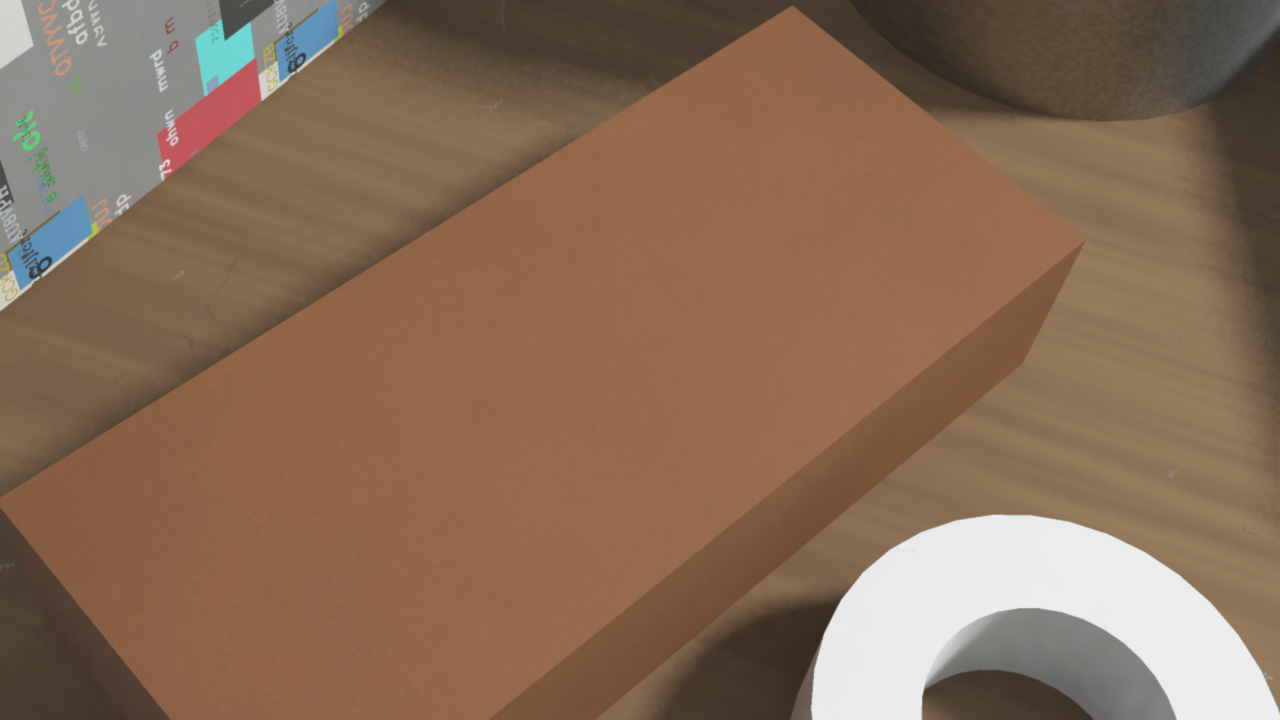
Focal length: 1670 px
Roughly how far is point (x=551, y=184) from point (x=797, y=516) in the actual scene?
Options: 2.2 inches | 1.0 inches
-> 2.2 inches
Roughly how far is point (x=812, y=554) from point (x=314, y=338) in the actual scene?
Options: 6.9 inches | 10.5 inches | 3.0 inches | 4.5 inches
-> 3.0 inches
Roughly how far is point (x=721, y=41) from point (x=926, y=183) in the actual scene?
Options: 5.4 inches | 10.8 inches | 2.7 inches
-> 2.7 inches
Distance of point (x=926, y=183) from the lens?
Options: 19.4 inches | 9.2 inches | 2.1 inches | 4.3 inches
-> 9.2 inches
Which is nearer in depth, point (x=187, y=650) or point (x=812, y=554)?
Options: point (x=812, y=554) | point (x=187, y=650)
-> point (x=187, y=650)
